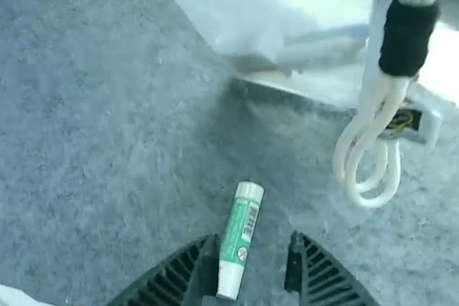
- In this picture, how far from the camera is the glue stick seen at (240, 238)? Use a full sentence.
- From where the picture was taken, the glue stick seen at (240, 238) is about 25 centimeters away.
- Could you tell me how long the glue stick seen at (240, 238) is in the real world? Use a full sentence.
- At its longest, the glue stick seen at (240, 238) measures roughly 8 centimeters.
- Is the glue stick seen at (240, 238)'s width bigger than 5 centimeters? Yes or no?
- no
